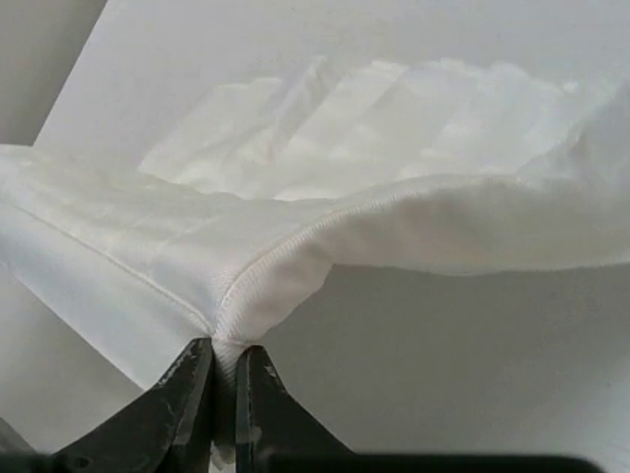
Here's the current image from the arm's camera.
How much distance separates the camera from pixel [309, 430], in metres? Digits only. 0.088
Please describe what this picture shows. The picture shows the dark jaws of a gripper pinching the stitched edge of a piece of white fabric against a plain, pale background.
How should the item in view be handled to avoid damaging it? The fabric should be held gently but securely and moved slowly so that it is neither pulled nor snagged.
